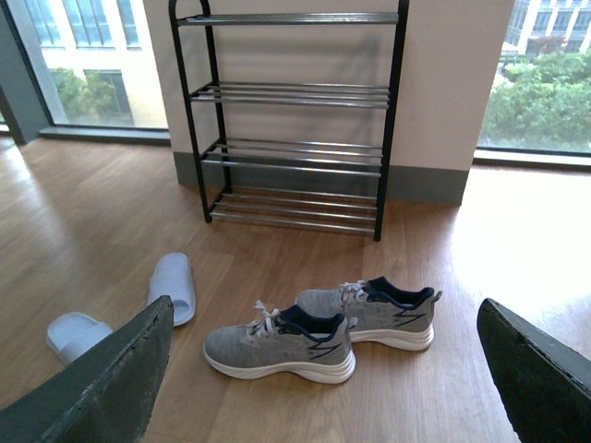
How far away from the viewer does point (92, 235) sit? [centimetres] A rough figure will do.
approx. 102cm

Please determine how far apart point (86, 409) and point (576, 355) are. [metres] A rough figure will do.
approx. 0.10m

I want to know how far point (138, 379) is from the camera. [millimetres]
approx. 80mm

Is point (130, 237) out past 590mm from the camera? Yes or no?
yes

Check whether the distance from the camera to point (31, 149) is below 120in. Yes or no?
yes

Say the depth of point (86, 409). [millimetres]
approx. 64mm

